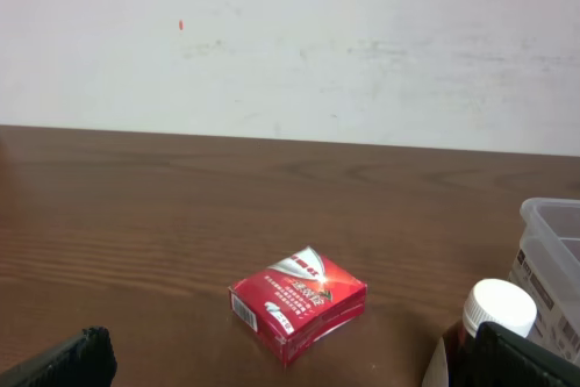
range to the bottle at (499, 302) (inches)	7.3
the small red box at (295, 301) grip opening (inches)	3.4
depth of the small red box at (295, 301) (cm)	27.8
